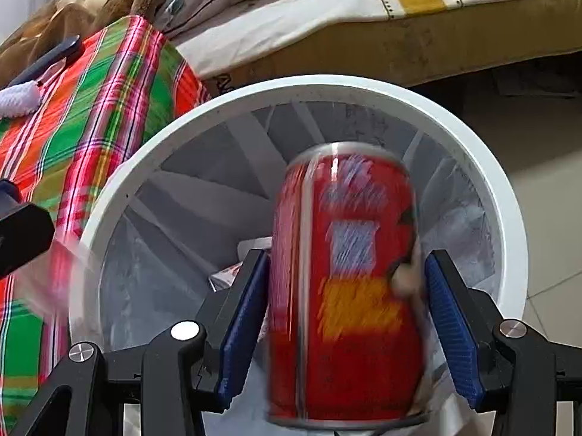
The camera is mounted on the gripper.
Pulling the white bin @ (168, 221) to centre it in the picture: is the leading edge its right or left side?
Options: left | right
right
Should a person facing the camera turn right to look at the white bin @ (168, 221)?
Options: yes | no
yes
